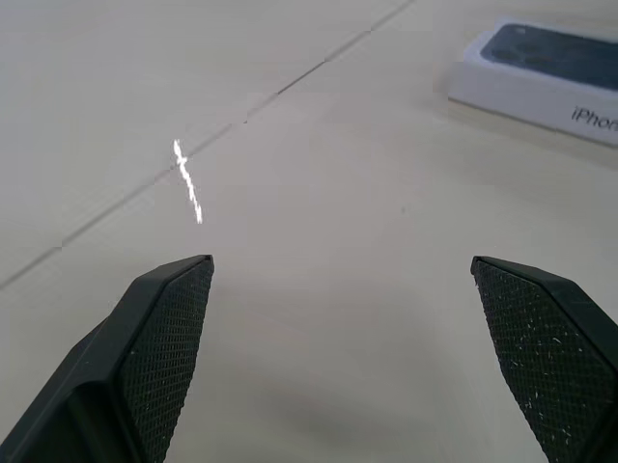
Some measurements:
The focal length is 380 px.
closer: the point at column 151, row 388 or the point at column 348, row 62:
The point at column 151, row 388
the point at column 151, row 388 ↔ the point at column 348, row 62 distance:
281 mm
the point at column 276, row 125 camera range:
233 mm
depth margin the point at column 112, row 201 over the point at column 609, row 338:
129 mm
Euclidean the point at column 609, row 338–the point at column 276, row 125:
203 mm
sensor-to-point at column 146, row 306 distance:
68 mm
straight-line distance the point at column 146, row 306 to the point at column 173, row 174:
150 mm
distance camera to the point at column 173, row 174:
204 mm
